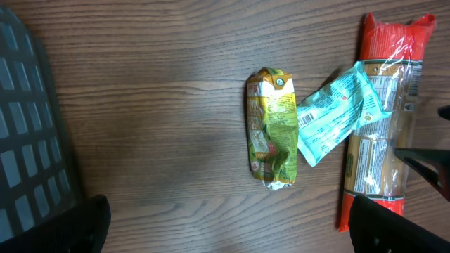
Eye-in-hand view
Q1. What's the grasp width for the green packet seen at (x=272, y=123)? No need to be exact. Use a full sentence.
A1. To fit around the green packet seen at (x=272, y=123), the fingers should spread 62 millimetres.

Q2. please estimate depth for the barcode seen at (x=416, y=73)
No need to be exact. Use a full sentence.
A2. Along the camera's viewing axis, the barcode seen at (x=416, y=73) is 287 millimetres out.

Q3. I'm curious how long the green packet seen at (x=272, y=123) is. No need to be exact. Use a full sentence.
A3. At full length, the green packet seen at (x=272, y=123) measures close to 144 millimetres.

